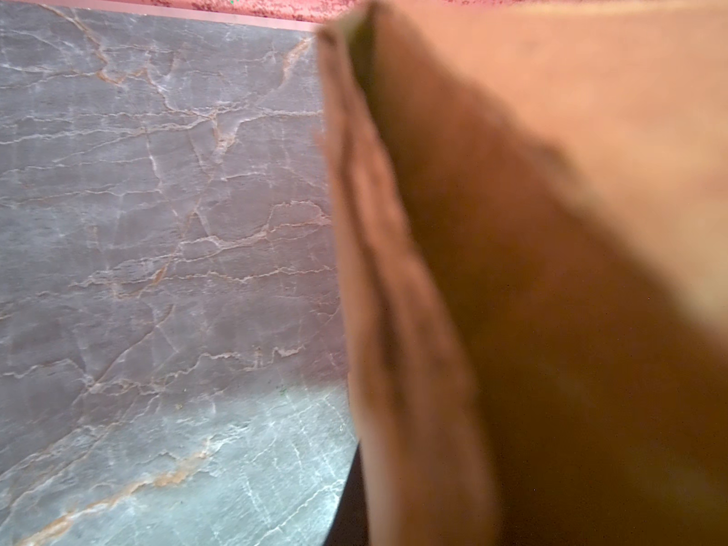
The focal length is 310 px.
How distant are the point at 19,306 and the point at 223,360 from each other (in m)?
0.10

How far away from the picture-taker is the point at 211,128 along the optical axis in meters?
0.19

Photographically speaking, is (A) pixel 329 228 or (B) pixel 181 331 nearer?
(B) pixel 181 331

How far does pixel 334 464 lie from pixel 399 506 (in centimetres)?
10.2

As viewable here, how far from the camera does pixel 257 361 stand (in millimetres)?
162

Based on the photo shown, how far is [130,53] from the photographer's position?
19.7cm

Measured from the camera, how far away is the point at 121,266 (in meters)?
0.17

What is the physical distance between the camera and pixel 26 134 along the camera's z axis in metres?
0.18

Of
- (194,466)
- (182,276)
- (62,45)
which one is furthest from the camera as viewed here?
(62,45)

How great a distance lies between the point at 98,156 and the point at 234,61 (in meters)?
0.10

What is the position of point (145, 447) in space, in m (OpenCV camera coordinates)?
(-0.099, 0.075, 0.147)

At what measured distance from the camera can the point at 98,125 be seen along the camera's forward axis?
0.18 m

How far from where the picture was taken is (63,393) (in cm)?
14.8

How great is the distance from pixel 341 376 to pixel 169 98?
0.611 feet

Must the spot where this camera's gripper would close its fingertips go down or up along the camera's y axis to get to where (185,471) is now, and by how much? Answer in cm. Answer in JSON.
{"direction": "down", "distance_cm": 3.5}

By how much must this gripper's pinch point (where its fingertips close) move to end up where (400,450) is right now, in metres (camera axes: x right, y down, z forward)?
(0.007, 0.004, 0.006)

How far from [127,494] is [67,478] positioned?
26mm

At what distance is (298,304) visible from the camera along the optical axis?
17.2 cm

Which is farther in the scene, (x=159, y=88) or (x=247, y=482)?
(x=159, y=88)

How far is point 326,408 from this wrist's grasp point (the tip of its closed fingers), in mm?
72

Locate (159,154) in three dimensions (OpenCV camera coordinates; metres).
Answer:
(-0.117, -0.063, 0.183)

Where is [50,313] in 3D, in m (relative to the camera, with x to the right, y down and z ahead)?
(-0.149, 0.018, 0.156)

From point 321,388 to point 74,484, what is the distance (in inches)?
4.29

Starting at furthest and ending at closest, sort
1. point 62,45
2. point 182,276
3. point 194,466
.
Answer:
point 62,45, point 182,276, point 194,466

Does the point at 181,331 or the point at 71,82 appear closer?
the point at 181,331

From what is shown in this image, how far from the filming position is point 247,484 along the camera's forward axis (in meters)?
0.15
